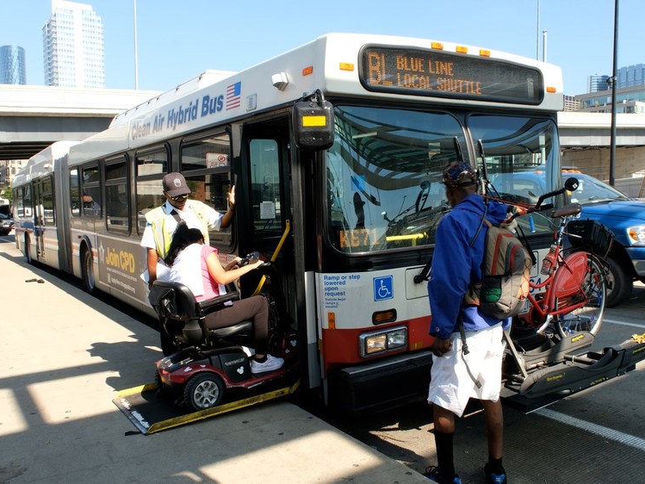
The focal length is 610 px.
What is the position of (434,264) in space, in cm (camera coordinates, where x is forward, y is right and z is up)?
(339, 63, -13)

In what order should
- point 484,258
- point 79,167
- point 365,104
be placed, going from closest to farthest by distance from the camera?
point 484,258
point 365,104
point 79,167

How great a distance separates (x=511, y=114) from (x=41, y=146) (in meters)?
37.9

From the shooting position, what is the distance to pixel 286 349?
16.8 ft

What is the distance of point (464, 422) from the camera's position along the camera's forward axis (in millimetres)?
4765

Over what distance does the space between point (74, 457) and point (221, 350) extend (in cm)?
130

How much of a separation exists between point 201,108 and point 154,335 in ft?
10.2

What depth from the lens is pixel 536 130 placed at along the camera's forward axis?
5382 mm

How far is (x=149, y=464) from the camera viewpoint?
3.86 meters

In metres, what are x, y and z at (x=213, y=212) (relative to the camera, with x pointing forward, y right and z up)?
(5.54, -0.98, 0.27)

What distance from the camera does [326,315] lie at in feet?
14.4

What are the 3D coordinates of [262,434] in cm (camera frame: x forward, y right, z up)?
(424, -42, -133)

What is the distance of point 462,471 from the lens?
12.8 ft

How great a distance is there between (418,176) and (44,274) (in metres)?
12.9

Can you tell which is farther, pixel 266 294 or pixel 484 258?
pixel 266 294

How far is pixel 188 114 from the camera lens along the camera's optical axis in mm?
6302

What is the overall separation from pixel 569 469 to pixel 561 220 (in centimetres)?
243

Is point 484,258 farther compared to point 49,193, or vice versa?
point 49,193

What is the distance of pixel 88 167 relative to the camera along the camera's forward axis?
1027cm

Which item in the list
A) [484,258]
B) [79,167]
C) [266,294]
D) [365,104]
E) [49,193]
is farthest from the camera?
[49,193]

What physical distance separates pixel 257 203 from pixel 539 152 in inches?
101

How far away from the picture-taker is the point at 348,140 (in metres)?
4.31

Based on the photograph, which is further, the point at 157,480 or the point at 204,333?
the point at 204,333
